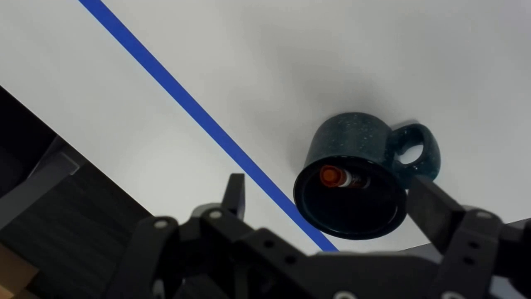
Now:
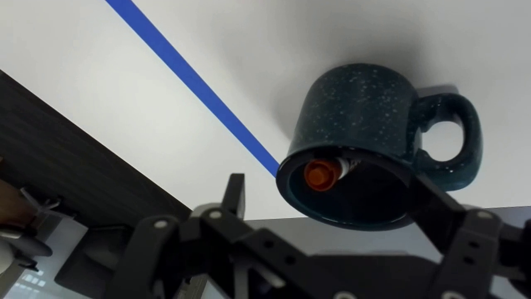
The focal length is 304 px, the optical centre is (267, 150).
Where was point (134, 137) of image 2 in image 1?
[179, 203]
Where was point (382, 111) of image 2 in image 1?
[361, 136]
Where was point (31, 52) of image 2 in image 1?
[111, 140]
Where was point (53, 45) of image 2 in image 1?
[129, 132]
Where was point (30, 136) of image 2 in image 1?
[69, 244]
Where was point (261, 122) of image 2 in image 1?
[282, 172]
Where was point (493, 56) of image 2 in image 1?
[433, 96]
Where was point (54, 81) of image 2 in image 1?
[124, 160]
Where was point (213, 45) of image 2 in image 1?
[243, 115]
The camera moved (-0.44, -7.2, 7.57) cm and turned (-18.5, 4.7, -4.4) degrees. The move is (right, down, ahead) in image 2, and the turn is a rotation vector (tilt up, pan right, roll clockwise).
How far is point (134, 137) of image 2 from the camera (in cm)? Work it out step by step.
In image 1: (179, 203)
Lens distortion: small
Corrected for the turn = (179, 203) rotated by (18.5, -4.7, 4.4) degrees = (151, 96)
Parallax in y = 96 - 137 = -41 px
Pixels from centre = 96 - 150 = -54 px
Depth = (focal length * move down - pixels from centre * move ahead) / parallax = (304 * (-7.2) - (-54) * 7.57) / (-41) = (-2188.8 - (-408.78)) / (-41) = -1780.02 / (-41) = 43.4 cm
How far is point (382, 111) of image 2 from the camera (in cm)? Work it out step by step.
In image 1: (361, 136)
Lens distortion: small
Corrected for the turn = (361, 136) rotated by (18.5, -4.7, 4.4) degrees = (344, 41)
Parallax in y = 41 - 111 = -70 px
Pixels from centre = 41 - 150 = -109 px
Depth = (focal length * move down - pixels from centre * move ahead) / parallax = (304 * (-7.2) - (-109) * 7.57) / (-70) = (-2188.8 - (-825.13)) / (-70) = -1363.67 / (-70) = 19.5 cm
